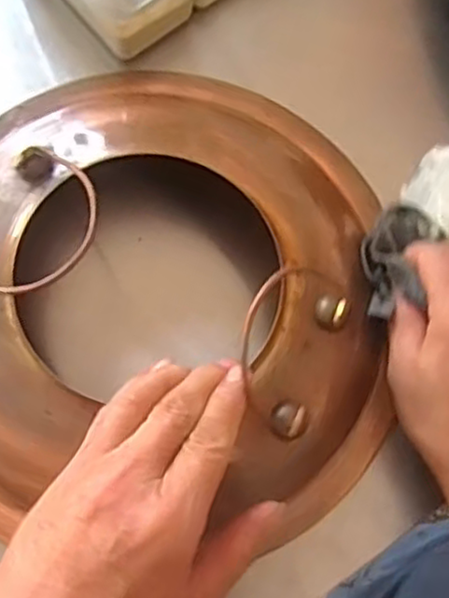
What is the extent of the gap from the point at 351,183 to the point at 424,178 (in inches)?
1.66

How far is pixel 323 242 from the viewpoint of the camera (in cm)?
39.0

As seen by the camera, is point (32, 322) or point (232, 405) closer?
point (232, 405)

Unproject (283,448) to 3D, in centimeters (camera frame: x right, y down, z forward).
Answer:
(3.0, 7.6, 35.8)

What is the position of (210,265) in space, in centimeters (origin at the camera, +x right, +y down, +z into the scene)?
(-0.9, -2.2, 46.3)

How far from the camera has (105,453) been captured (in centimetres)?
29.6

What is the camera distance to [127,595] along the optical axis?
26.9 centimetres

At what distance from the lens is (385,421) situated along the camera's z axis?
15.23 inches

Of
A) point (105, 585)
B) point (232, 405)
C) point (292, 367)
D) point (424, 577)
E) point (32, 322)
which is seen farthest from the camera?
point (424, 577)

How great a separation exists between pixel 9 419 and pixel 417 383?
0.206m

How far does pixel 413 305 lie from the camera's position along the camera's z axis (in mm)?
376

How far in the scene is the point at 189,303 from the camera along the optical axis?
459mm

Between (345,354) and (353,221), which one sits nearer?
(345,354)

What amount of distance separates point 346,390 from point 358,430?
0.078 ft

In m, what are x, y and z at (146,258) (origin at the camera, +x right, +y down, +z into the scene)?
(-0.050, -0.026, 0.454)

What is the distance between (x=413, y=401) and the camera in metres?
0.356

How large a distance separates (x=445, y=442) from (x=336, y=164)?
0.186 m

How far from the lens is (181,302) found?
0.458 m

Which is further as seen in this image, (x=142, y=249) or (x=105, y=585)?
(x=142, y=249)

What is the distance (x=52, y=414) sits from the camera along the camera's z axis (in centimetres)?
34.7

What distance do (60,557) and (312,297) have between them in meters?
0.180

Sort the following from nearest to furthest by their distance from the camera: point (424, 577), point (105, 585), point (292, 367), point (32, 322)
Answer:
point (105, 585)
point (292, 367)
point (32, 322)
point (424, 577)

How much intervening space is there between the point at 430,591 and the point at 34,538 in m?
0.364
